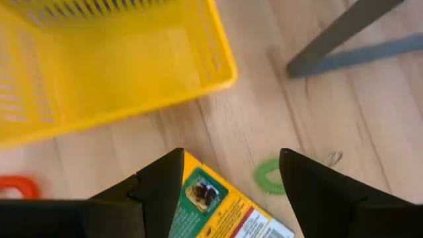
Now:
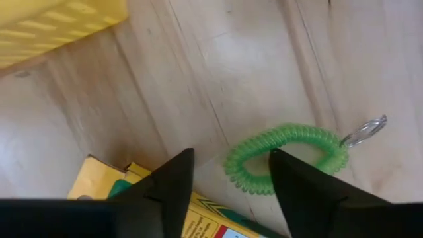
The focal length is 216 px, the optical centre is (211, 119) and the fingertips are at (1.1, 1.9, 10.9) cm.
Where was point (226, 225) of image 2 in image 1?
[253, 207]
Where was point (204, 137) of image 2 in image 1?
[240, 159]
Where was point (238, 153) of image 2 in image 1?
[260, 168]
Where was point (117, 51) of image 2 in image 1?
[198, 108]
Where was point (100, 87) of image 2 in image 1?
[185, 125]
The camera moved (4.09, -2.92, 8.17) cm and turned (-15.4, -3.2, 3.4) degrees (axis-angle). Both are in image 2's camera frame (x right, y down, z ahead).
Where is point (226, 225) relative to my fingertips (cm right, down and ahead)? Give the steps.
Match in image 1: (253, 207)
Lens distortion: small
Without the rotation = (253, 207) rotated by (15.4, 3.2, -3.4) degrees = (266, 143)
Disparity in y = 143 - 225 = -82 px
Pixels from centre = 143 - 119 = 24 px
Depth = (focal length * move down - pixels from centre * move ahead) / disparity = (216 * (-2.92) - 24 * 8.17) / (-82) = (-630.72 - 196.08) / (-82) = -826.8 / (-82) = 10.1 cm
Right of the camera = (x - centre x) * depth / focal length = (226 - 211) * 10.1 / 216 = 0.7 cm
Down from the camera = (y - centre y) * depth / focal length = (225 - 119) * 10.1 / 216 = 5.0 cm
From the fingertips = (right, down, depth) - fingertips = (0.7, 5.0, 10.1) - (1.1, 1.9, 10.9) = (-0.4, 3.1, -0.8) cm
Between the fingers? no
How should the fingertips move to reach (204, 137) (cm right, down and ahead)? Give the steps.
Match in image 1: (240, 159)
Lens distortion: small
Without the rotation = (240, 159) rotated by (15.4, 3.2, -3.4) degrees = (253, 98)
Disparity in x = 253 - 204 = 49 px
Pixels from centre = 253 - 211 = 42 px
Depth = (focal length * move right - pixels from centre * move ahead) / disparity = (216 * 4.09 - 42 * 8.17) / 49 = (883.44 - 343.14) / 49 = 540.3 / 49 = 11.0 cm
Right of the camera = (x - centre x) * depth / focal length = (204 - 211) * 11.0 / 216 = -0.4 cm
Down from the camera = (y - centre y) * depth / focal length = (137 - 119) * 11.0 / 216 = 0.9 cm
From the fingertips = (right, down, depth) - fingertips = (-0.4, 0.9, 11.0) - (1.1, 1.9, 10.9) = (-1.5, -1.0, 0.1) cm
Between the fingers? yes
